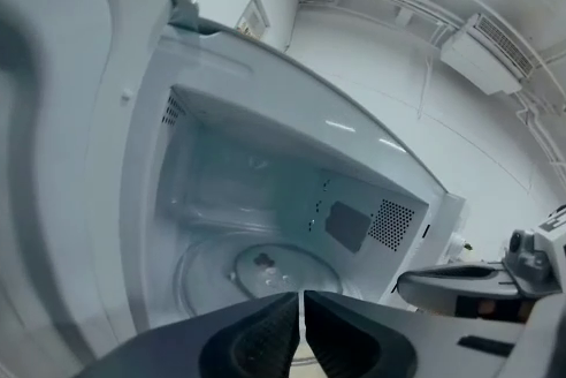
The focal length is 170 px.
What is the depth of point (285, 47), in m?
1.617
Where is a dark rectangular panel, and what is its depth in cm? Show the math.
Pixel: (347, 226)
Endpoints: (338, 241), (355, 209)
Size in the image = √((355 - 338)² + (241 - 209)²) = 36 px
Actual size ≈ 6.9 cm
Depth = focal length × actual size / size in the image = 170 × 6.9 / 36 = 32.6 cm
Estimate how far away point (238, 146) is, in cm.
32.4
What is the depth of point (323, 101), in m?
0.090
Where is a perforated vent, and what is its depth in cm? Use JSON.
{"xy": [390, 216], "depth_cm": 24.9}
